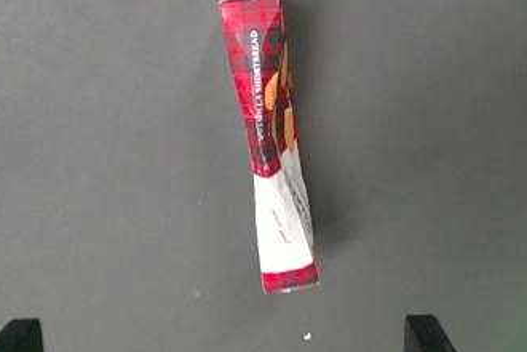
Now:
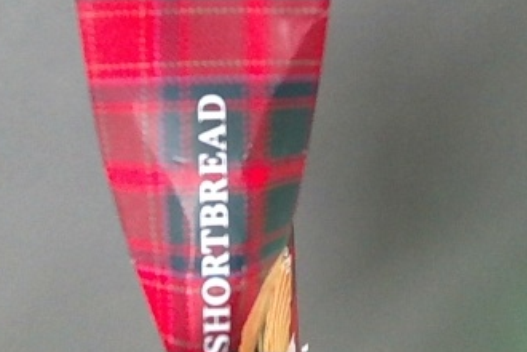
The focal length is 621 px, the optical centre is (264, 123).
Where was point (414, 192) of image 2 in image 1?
[404, 193]
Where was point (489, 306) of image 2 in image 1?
[481, 300]
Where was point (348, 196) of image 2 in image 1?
[343, 196]
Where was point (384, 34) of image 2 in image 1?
[369, 50]
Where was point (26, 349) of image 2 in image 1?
[61, 332]
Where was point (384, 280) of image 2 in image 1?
[379, 275]
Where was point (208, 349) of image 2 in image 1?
moved
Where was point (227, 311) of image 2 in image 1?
moved
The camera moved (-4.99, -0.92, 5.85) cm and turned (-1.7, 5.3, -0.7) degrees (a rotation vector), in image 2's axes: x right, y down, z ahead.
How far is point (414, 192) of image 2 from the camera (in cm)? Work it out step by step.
Same point in image 1: (404, 193)
Lens distortion: small
Without the rotation = (404, 193) rotated by (1.7, -5.3, 0.7) degrees = (344, 175)
Parallax in x = 344 − 414 = -70 px
Pixels from centre = 344 − 264 = 80 px
Depth = (focal length × move right − pixels from centre × move ahead) / parallax = (621 × (-4.99) − 80 × 5.85) / (-70) = (-3098.79 − 468) / (-70) = -3566.79 / (-70) = 51.0 cm
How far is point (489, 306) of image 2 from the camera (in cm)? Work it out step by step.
Same point in image 1: (481, 300)
Lens distortion: small
Without the rotation = (481, 300) rotated by (1.7, -5.3, 0.7) degrees = (415, 278)
Parallax in x = 415 − 489 = -74 px
Pixels from centre = 415 − 264 = 151 px
Depth = (focal length × move right − pixels from centre × move ahead) / parallax = (621 × (-4.99) − 151 × 5.85) / (-74) = (-3098.79 − 883.35) / (-74) = -3982.14 / (-74) = 53.8 cm
